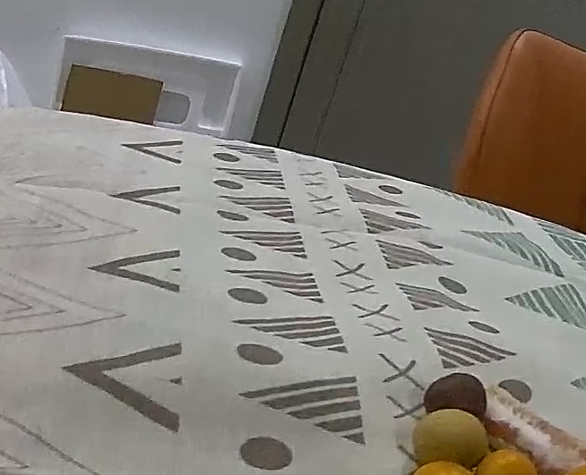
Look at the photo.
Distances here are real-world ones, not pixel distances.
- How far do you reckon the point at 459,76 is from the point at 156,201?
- 146.7 cm
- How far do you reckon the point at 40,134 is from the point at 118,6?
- 125.5 cm
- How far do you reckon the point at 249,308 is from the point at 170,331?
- 4.4 cm
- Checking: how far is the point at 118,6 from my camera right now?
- 156.6 cm
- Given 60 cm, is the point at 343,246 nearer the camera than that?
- yes
